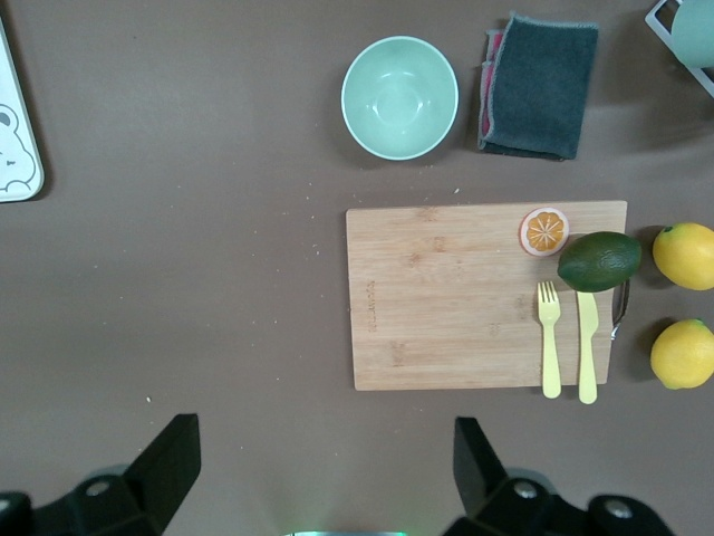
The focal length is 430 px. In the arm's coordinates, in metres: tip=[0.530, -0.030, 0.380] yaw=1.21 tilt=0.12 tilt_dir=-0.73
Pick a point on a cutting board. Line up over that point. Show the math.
Cutting board: at (444, 278)
Going straight down, the gripper lands at: (361, 249)
Error right in the picture: about 0.101 m
Error up in the picture: about -0.037 m
Picture right, in the arm's axes = (cos(yaw), sin(yaw)) = (cos(1.21), sin(1.21)) = (0.353, 0.936)
Picture up, in the arm's axes = (-sin(yaw), cos(yaw)) = (-0.936, 0.353)
Move = error right * picture right + error up * picture up = 0.101 * (0.353, 0.936) + (-0.037) * (-0.936, 0.353) = (0.070, 0.081) m
New position = tip + move = (0.530, -0.030) + (0.070, 0.081) = (0.600, 0.051) m
Distance to move = sqrt(0.070^2 + 0.081^2) = 0.107 m
Lined up before moving (within 0.02 m)? 0.107 >= 0.02, so no
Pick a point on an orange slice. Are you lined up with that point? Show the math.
Orange slice: at (543, 228)
Going straight down, the gripper lands at: (361, 249)
Error right in the picture: about 0.215 m
Error up in the picture: about 0.025 m
Picture right, in the arm's axes = (cos(yaw), sin(yaw)) = (cos(1.21), sin(1.21)) = (0.353, 0.936)
Picture up, in the arm's axes = (-sin(yaw), cos(yaw)) = (-0.936, 0.353)
Move = error right * picture right + error up * picture up = 0.215 * (0.353, 0.936) + 0.025 * (-0.936, 0.353) = (0.052, 0.210) m
New position = tip + move = (0.530, -0.030) + (0.052, 0.210) = (0.582, 0.180) m
Distance to move = sqrt(0.052^2 + 0.210^2) = 0.216 m
Lined up (within 0.02 m)? 0.216 >= 0.02, so no
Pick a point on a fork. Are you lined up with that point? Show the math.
Fork: at (549, 304)
Going straight down, the gripper lands at: (361, 249)
Error right in the picture: about 0.227 m
Error up in the picture: about -0.066 m
Picture right, in the arm's axes = (cos(yaw), sin(yaw)) = (cos(1.21), sin(1.21)) = (0.353, 0.936)
Picture up, in the arm's axes = (-sin(yaw), cos(yaw)) = (-0.936, 0.353)
Move = error right * picture right + error up * picture up = 0.227 * (0.353, 0.936) + (-0.066) * (-0.936, 0.353) = (0.142, 0.189) m
New position = tip + move = (0.530, -0.030) + (0.142, 0.189) = (0.672, 0.159) m
Distance to move = sqrt(0.142^2 + 0.189^2) = 0.236 m
Lined up (within 0.02 m)? 0.236 >= 0.02, so no
